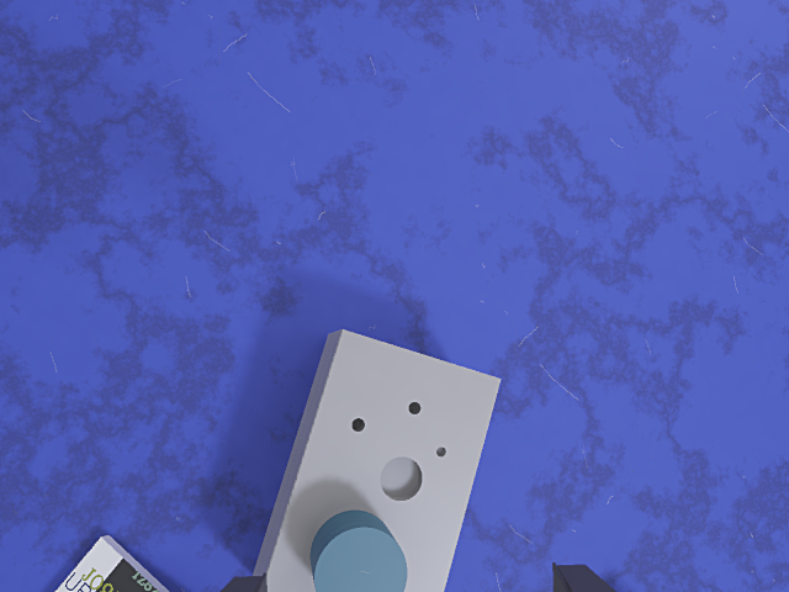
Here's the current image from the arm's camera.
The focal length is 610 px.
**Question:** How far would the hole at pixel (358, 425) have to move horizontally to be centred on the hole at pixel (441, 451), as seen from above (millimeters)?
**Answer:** 40 millimeters

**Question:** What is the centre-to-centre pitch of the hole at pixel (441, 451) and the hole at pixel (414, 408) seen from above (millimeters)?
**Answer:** 23 millimeters

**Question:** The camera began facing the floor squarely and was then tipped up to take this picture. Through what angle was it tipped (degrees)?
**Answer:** 12 degrees

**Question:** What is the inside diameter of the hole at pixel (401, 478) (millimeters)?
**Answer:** 19 millimeters

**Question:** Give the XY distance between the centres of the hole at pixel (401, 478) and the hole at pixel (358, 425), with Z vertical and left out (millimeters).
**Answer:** 31 millimeters

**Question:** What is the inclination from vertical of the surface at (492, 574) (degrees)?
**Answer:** 90 degrees

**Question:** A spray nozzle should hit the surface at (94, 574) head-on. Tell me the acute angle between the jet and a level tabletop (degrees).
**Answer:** 74 degrees

